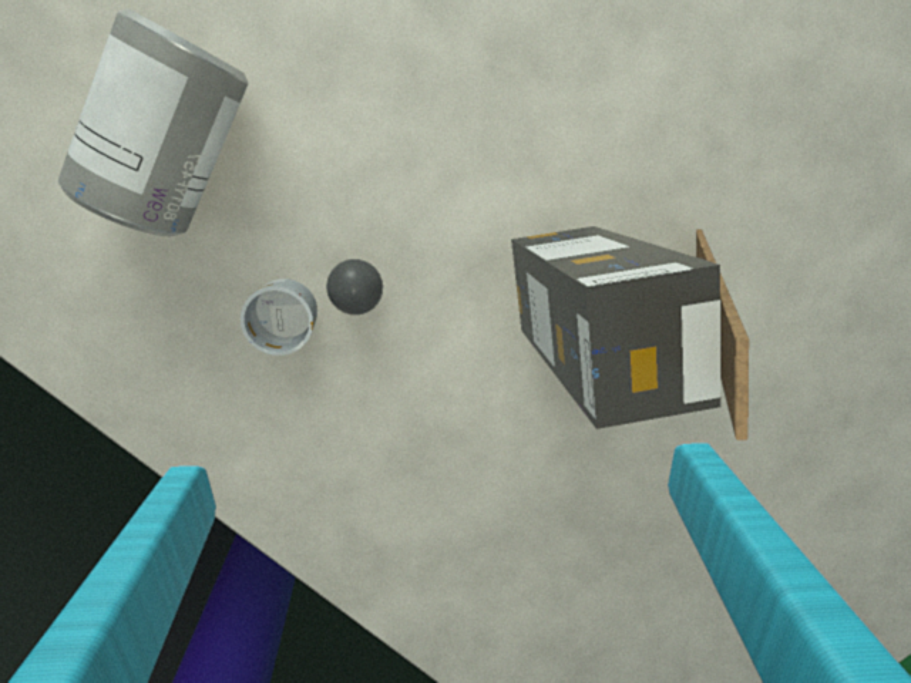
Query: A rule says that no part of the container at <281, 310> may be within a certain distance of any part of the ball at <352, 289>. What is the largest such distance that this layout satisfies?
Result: 13 mm
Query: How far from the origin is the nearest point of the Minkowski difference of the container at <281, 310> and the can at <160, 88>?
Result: 56 mm
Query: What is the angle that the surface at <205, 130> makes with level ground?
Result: 59 degrees
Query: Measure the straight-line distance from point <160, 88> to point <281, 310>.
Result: 164 mm
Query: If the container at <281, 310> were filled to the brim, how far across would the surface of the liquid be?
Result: 43 mm
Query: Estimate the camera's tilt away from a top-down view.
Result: 18 degrees
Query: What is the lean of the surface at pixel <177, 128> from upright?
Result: 56 degrees
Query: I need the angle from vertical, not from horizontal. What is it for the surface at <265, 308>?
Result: 89 degrees
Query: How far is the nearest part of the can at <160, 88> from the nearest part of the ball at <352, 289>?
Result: 93 mm
